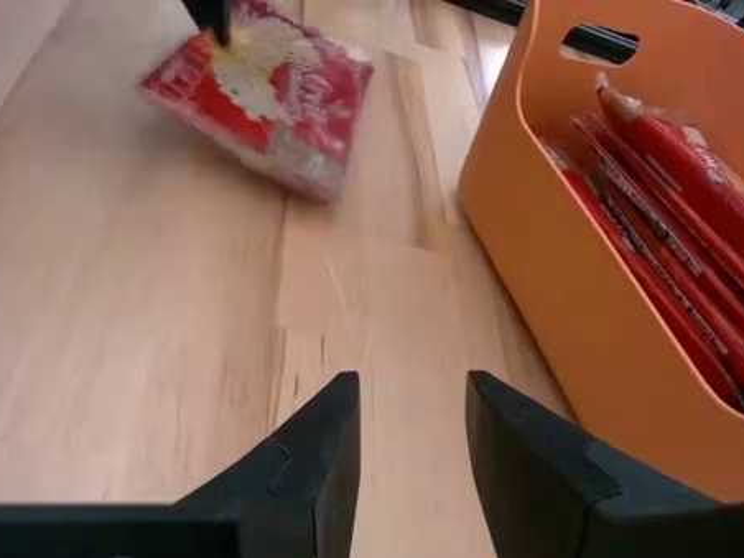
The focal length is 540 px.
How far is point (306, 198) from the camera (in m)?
0.278
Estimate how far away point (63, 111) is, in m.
0.257
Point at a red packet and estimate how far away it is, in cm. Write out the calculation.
Location: (267, 93)
Opposite edges: (183, 46), (353, 133)
Apparent size = sqrt((353 - 183)**2 + (133 - 46)**2) = 191 px
Real size ~ 9.3 cm
Distance = focal length * real size / apparent size = 540 * 9.3 / 191 = 26.3 cm
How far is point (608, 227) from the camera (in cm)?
26.3
